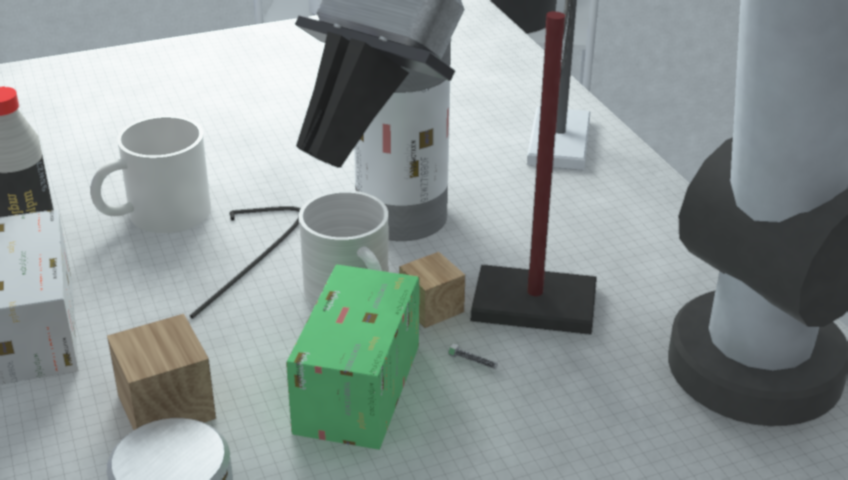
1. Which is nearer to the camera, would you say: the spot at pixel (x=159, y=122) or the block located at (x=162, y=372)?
The block located at (x=162, y=372)
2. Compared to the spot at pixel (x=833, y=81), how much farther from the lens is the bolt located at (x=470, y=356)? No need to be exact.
Approximately 21 cm
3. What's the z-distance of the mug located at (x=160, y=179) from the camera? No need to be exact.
Approximately 109 cm
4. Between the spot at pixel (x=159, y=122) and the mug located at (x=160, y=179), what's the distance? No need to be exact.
Approximately 8 cm
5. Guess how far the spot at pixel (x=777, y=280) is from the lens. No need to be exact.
Approximately 84 cm
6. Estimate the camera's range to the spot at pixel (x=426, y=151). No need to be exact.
Approximately 106 cm
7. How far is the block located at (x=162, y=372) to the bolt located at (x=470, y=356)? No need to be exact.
Approximately 25 cm
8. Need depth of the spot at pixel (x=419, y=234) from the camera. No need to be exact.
Approximately 111 cm
